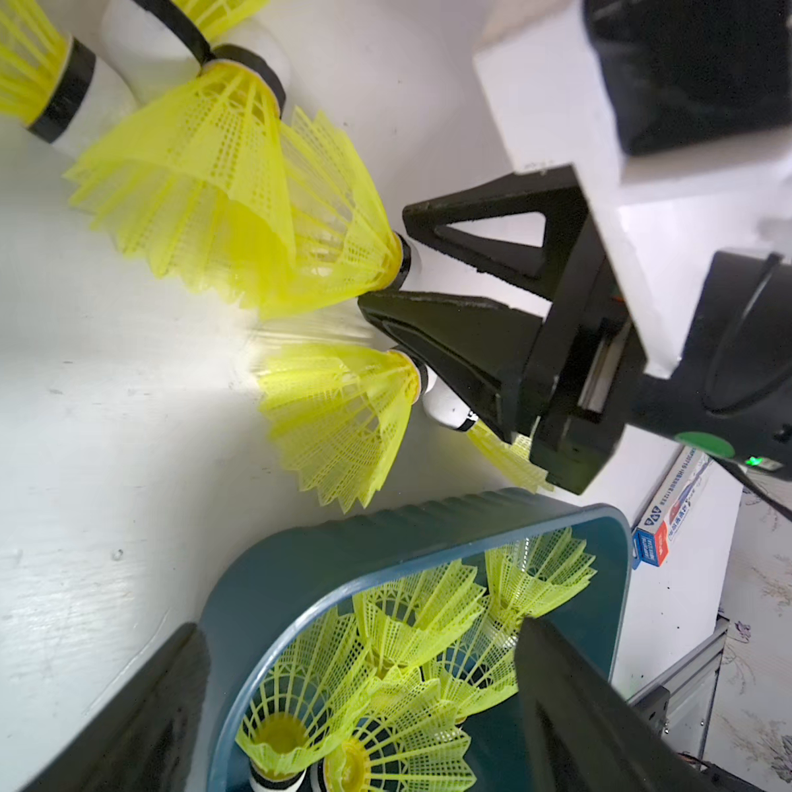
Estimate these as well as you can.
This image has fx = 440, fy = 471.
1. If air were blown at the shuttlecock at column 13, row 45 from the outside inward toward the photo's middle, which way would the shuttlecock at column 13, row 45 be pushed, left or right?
right
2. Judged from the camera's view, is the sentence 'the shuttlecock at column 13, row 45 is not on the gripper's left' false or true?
false
